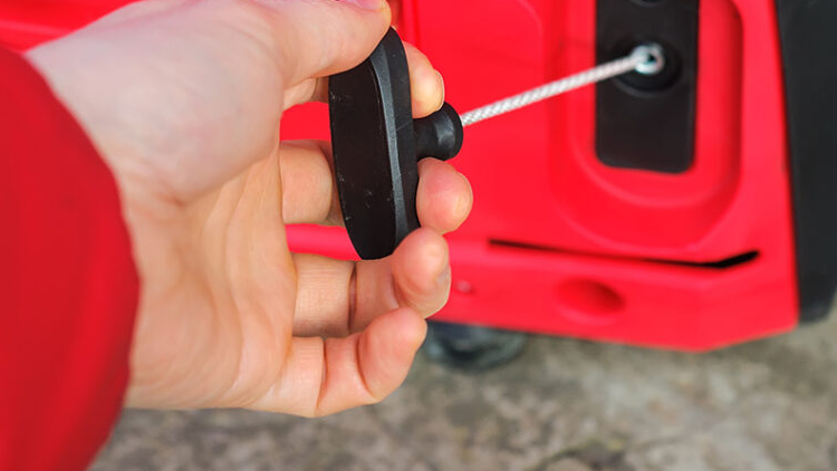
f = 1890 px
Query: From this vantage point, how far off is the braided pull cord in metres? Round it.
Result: ~0.55 m
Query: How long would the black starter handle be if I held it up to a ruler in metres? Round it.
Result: ~0.06 m
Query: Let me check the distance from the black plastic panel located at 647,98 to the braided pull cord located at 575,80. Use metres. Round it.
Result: ~0.03 m
